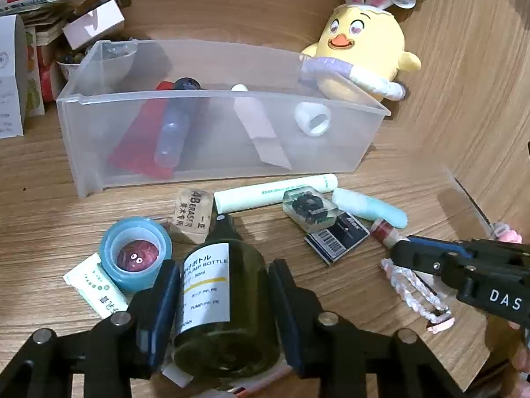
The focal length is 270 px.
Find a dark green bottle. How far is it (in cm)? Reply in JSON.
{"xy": [226, 329], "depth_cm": 8.0}
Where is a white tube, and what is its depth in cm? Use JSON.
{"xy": [270, 193], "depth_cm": 19.4}
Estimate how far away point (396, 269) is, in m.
0.164
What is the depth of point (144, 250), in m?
0.148
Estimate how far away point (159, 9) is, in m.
0.314
